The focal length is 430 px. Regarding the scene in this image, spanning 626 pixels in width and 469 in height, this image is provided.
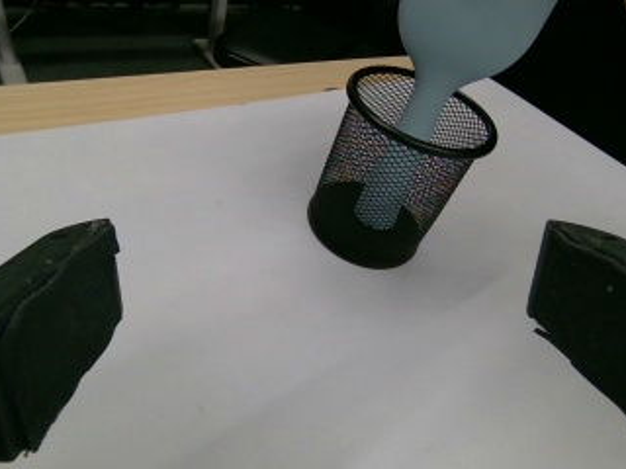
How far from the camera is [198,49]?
1783mm

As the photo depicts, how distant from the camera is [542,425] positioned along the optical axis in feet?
0.777

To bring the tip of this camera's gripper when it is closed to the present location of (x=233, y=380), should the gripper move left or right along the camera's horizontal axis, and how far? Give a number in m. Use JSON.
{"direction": "left", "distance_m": 0.045}

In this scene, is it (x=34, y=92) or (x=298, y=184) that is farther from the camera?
(x=34, y=92)

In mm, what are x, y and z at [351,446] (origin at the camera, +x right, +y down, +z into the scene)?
(18, 100, 199)

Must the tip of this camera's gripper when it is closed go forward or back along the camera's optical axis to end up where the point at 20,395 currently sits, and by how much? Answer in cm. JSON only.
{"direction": "back", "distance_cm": 5.5}

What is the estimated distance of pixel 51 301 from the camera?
0.209ft

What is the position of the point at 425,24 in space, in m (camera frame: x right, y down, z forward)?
(0.057, -0.108, 0.219)

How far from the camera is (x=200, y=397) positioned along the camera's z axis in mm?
196

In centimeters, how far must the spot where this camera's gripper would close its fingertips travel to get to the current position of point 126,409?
13.6

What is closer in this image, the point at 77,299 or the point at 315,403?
the point at 77,299

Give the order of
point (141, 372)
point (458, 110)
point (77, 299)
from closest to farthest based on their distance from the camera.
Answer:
point (77, 299), point (141, 372), point (458, 110)

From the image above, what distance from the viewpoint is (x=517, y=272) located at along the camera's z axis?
0.322 m

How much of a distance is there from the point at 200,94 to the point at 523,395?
14.49 inches

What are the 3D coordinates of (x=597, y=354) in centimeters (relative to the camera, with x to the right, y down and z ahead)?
(5.0, 2.1, 7.7)

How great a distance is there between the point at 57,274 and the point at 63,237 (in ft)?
0.046

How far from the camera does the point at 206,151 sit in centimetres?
32.3

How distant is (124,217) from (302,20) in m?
1.060

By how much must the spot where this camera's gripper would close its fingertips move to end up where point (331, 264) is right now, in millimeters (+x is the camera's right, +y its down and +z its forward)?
(6, 18, 164)

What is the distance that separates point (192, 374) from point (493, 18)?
0.734 feet

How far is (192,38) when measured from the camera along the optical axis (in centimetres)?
186.9

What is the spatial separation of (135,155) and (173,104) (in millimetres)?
112

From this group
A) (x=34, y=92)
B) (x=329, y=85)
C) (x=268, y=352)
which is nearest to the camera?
(x=268, y=352)

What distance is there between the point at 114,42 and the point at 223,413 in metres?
1.861

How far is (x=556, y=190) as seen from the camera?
1.402 ft

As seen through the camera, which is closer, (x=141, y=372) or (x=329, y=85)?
(x=141, y=372)

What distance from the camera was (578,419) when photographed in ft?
0.807
